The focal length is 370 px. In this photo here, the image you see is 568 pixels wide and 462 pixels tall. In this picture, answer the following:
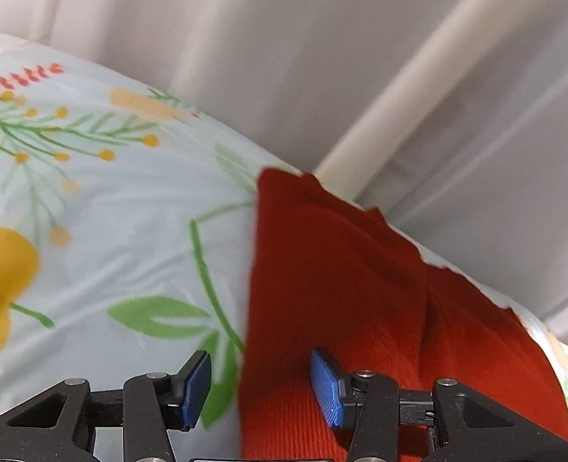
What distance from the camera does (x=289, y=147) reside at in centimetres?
42.3

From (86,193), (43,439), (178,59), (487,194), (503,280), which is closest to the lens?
(43,439)

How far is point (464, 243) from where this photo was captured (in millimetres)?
484

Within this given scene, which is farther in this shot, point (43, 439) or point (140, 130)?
point (140, 130)

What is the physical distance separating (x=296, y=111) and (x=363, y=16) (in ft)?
0.422

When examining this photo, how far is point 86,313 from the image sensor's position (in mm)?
168

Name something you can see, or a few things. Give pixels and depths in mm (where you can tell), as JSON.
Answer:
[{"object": "red knit", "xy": [383, 299]}, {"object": "floral sheet", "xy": [70, 239], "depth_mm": 192}]

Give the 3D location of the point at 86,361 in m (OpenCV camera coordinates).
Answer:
(-0.092, 0.060, 0.150)

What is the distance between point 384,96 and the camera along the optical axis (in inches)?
13.77

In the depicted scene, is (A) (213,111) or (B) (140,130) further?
(A) (213,111)

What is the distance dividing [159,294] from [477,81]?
0.381m

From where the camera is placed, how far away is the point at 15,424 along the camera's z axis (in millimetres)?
60

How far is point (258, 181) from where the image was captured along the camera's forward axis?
11.90 inches

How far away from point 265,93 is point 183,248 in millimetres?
223

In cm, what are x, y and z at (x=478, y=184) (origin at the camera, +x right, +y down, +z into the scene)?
(24.6, -6.3, 42.7)

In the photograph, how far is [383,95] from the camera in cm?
35.1

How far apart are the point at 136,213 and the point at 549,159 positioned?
465 mm

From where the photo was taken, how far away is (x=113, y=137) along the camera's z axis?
0.272 metres
